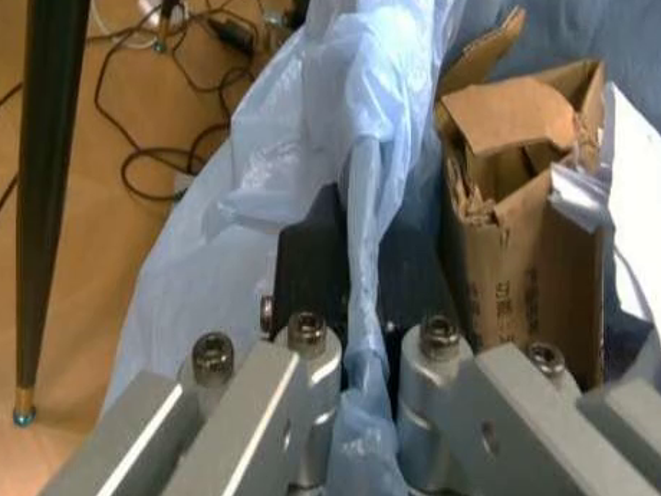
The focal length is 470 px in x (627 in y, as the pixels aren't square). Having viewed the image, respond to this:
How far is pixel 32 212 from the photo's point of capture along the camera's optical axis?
475mm

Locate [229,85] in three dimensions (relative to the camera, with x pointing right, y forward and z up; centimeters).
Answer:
(-28.2, 126.7, 33.9)

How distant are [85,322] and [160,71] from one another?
56.5 cm

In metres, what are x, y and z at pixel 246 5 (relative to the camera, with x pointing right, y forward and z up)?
(-0.268, 1.443, 0.582)

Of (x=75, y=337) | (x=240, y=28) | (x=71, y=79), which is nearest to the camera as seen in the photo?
(x=71, y=79)

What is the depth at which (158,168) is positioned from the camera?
3.480 ft

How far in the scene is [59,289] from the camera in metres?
0.866

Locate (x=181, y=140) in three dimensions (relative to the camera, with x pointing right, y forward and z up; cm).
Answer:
(-36.7, 112.3, 20.0)

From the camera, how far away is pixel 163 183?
105.0 centimetres

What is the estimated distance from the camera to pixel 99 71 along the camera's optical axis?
1.115 metres

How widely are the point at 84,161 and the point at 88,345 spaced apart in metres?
0.334

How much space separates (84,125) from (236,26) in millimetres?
516

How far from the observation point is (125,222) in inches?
38.34

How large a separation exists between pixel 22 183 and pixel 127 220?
1.755 ft

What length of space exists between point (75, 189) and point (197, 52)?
1.570 ft

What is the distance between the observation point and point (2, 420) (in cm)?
74.6

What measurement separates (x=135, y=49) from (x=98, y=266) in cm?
50.6

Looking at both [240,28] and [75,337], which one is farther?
[240,28]

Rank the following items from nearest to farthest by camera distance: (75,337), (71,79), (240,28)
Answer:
(71,79) < (75,337) < (240,28)

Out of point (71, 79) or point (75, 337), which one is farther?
point (75, 337)

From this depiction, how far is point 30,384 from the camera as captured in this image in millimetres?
693

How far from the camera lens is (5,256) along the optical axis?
0.851 meters
